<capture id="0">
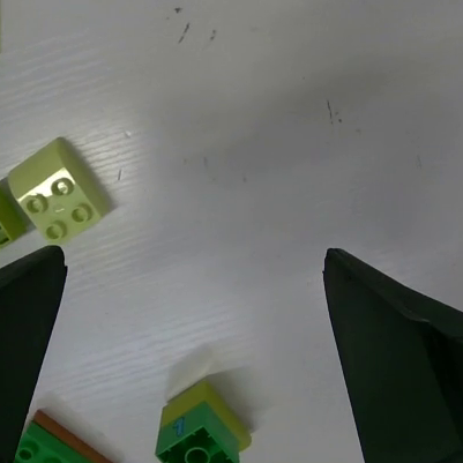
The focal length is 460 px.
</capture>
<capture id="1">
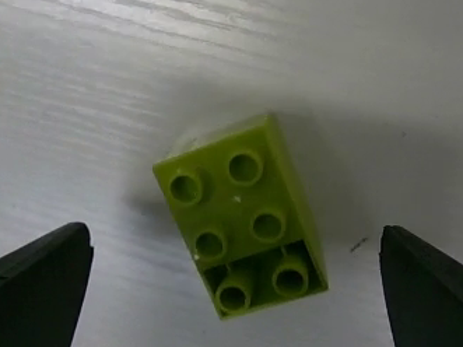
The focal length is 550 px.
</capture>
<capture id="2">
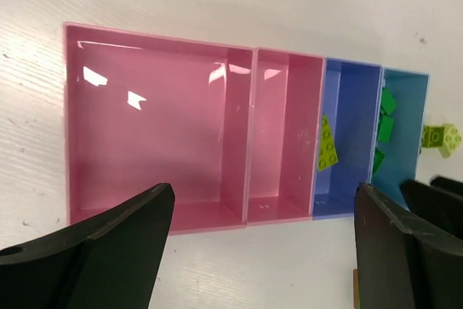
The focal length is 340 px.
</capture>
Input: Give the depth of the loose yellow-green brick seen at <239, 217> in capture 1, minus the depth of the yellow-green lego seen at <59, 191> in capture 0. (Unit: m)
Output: -0.087
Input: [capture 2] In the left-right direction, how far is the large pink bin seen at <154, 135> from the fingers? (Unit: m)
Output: left: 0.107
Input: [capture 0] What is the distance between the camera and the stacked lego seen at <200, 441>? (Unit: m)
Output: 0.234
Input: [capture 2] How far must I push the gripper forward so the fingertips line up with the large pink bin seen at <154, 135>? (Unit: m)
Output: 0.147
